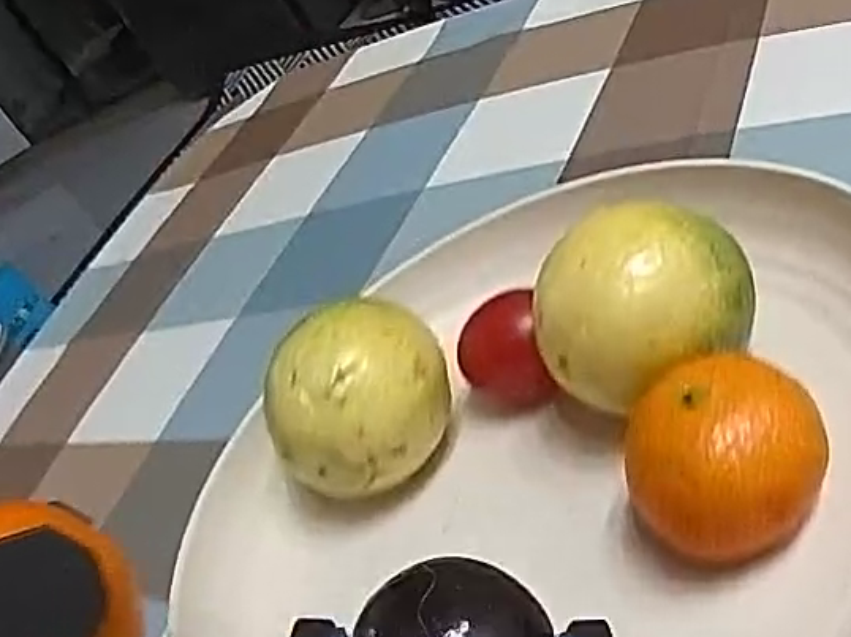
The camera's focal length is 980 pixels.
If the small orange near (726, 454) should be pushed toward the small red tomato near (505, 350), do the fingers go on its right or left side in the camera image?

Right

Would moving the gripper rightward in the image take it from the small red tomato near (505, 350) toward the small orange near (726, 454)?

Yes

